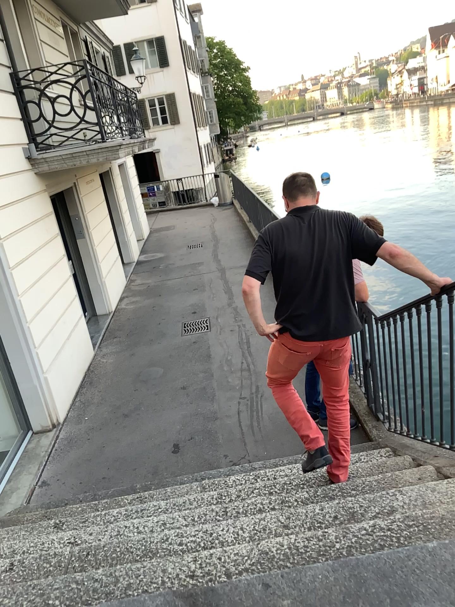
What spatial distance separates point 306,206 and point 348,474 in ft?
4.82

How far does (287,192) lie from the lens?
2574mm

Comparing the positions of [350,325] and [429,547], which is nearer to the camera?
[429,547]

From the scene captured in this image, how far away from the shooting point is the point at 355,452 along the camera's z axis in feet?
11.0

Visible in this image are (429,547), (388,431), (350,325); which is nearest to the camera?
(429,547)

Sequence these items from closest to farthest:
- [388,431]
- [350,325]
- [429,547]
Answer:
[429,547], [350,325], [388,431]

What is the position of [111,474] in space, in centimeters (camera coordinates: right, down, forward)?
(-95, 140, 413)

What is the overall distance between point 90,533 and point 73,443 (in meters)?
2.35

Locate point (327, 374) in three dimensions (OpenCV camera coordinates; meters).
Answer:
(0.53, 0.39, 2.73)

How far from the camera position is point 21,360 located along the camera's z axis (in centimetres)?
478

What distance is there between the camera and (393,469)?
280 cm

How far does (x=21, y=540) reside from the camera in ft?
8.72

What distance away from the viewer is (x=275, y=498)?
8.67 ft

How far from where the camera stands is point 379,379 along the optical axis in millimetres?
3814

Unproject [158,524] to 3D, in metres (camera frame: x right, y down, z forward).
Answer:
(-0.35, 1.12, 2.56)

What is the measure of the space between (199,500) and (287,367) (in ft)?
3.10

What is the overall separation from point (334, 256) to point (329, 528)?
1200 mm

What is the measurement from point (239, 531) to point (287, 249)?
1295mm

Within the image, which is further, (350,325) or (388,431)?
(388,431)

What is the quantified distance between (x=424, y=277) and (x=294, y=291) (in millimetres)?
607

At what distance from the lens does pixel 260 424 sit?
461 cm

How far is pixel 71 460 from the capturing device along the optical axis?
4473 mm
